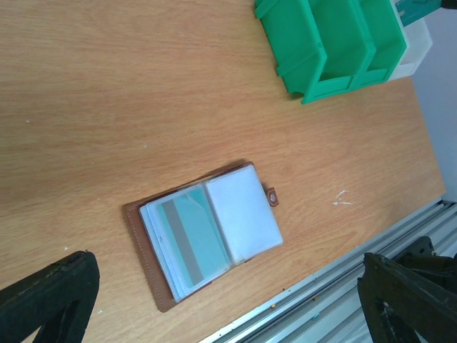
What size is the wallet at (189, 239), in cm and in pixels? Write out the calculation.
Physical size ≈ 14.3 cm
Edge pixels: (140, 259), (270, 209)
Size in pixels = √((270 - 140)² + (259 - 209)²) = 139 px
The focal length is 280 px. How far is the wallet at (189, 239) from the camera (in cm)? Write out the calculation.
Distance = focal length × physical size / size in pixels = 280 × 14.3 / 139 = 28.8 cm
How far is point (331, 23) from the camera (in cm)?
42.5
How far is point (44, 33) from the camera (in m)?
0.252
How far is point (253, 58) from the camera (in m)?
0.384
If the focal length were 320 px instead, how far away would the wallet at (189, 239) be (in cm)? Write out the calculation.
Distance = focal length × physical size / size in pixels = 320 × 14.3 / 139 = 32.9 cm
